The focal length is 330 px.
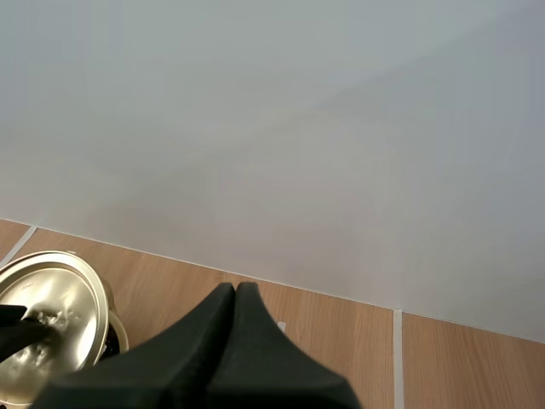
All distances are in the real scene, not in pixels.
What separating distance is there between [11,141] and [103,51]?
221mm

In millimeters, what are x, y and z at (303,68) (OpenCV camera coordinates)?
(22, -106, 251)

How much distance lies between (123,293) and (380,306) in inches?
15.29

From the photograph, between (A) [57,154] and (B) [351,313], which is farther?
(B) [351,313]

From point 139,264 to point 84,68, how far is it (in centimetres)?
32.2

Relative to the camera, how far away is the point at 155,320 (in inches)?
18.56

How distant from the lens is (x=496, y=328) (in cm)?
46.7

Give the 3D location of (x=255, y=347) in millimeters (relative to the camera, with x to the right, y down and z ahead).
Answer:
(-4, 30, 70)

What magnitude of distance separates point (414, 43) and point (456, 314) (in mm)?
395

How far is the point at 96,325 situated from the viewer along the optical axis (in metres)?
0.34

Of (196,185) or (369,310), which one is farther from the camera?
(369,310)

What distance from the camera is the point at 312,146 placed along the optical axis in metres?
0.30

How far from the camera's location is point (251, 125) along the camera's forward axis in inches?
11.89

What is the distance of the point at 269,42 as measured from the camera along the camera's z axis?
24.2 centimetres

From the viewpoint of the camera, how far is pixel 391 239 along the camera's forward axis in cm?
37.7

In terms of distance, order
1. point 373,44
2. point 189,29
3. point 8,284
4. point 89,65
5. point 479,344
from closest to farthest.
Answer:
point 373,44, point 189,29, point 89,65, point 8,284, point 479,344

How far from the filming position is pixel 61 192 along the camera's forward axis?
465 millimetres

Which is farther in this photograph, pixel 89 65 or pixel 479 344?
pixel 479 344

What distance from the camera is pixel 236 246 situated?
466mm

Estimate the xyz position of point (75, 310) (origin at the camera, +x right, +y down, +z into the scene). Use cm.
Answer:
(-21.8, 11.2, 35.8)

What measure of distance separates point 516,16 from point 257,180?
24.3cm

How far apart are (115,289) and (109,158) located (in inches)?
8.69

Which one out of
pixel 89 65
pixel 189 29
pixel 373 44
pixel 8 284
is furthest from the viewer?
pixel 8 284
